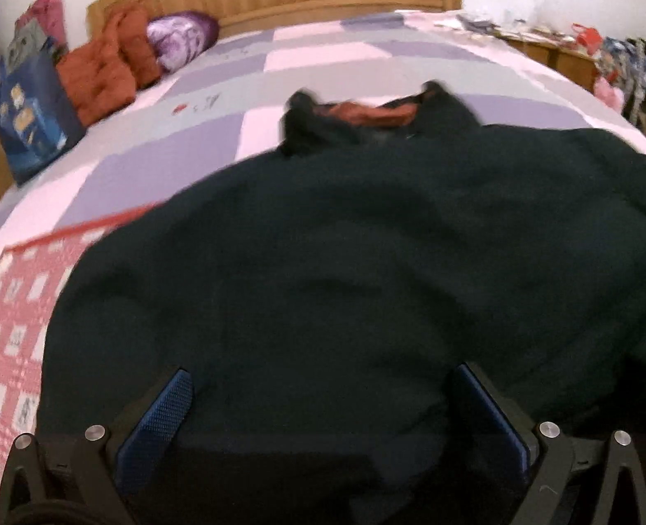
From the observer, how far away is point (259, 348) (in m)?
0.111

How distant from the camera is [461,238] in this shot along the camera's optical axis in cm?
13.1

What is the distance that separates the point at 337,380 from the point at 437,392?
0.154 ft

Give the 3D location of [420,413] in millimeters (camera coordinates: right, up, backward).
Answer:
(43, -64, -92)

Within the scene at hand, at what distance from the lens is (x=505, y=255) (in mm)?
124

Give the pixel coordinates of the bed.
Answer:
(178, 148)

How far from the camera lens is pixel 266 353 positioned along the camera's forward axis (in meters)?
0.110

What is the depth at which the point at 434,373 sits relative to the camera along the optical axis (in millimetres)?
102

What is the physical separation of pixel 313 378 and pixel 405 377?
0.040m

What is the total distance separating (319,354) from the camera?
0.356ft

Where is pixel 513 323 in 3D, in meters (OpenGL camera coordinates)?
(0.098, -0.030, -0.104)

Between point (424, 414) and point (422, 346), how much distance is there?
32mm

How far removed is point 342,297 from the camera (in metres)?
0.122

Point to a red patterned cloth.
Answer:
(22, 309)

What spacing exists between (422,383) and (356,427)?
0.035 metres

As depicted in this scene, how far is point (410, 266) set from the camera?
12.7 centimetres

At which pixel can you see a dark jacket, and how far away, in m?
[343, 264], 0.130 m

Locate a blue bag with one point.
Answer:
(30, 115)
